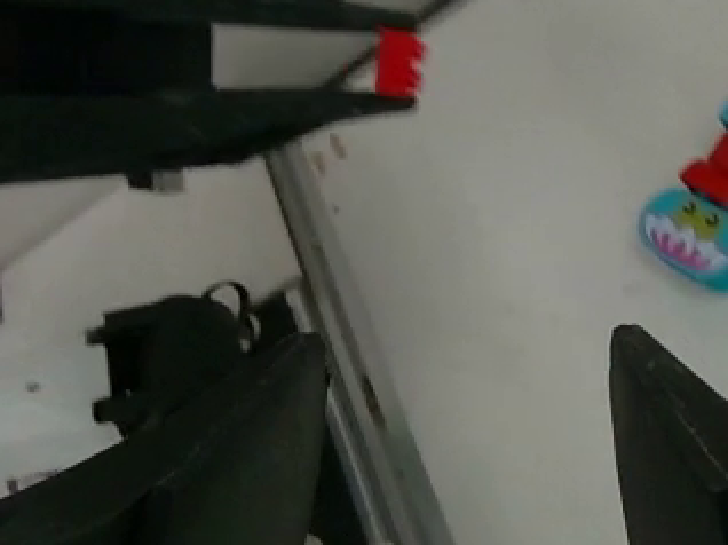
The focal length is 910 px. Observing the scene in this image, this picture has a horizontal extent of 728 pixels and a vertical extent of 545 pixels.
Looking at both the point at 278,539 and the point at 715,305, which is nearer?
the point at 278,539

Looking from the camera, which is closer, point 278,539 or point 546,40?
point 278,539

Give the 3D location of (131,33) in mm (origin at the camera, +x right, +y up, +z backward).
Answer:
(-62, 65, -253)

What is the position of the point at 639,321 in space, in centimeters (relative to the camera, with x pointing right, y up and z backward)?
(15.7, -2.8, -50.1)

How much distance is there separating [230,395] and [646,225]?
0.398 meters

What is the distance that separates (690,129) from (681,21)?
0.083m

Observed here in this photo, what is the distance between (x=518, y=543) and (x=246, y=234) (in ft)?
1.053

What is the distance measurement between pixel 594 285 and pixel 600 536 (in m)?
0.144

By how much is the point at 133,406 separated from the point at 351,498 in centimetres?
15.1

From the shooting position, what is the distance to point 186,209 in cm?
74.7

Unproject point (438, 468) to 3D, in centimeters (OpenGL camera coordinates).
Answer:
(4.5, -11.5, -53.7)

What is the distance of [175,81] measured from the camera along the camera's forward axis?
0.859 feet

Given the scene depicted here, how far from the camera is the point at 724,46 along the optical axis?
53.7 cm

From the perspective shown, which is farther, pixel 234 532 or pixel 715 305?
pixel 715 305

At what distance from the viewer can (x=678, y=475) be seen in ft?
0.314

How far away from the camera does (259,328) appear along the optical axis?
655 mm

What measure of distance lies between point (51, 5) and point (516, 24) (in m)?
0.465

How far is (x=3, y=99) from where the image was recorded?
0.228m

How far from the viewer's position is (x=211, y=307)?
20.46 inches

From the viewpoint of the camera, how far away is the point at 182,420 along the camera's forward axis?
0.109 metres

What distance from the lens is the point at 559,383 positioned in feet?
1.688

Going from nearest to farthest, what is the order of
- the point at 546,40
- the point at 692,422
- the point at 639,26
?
the point at 692,422 → the point at 639,26 → the point at 546,40

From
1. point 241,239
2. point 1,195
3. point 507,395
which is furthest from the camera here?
point 1,195
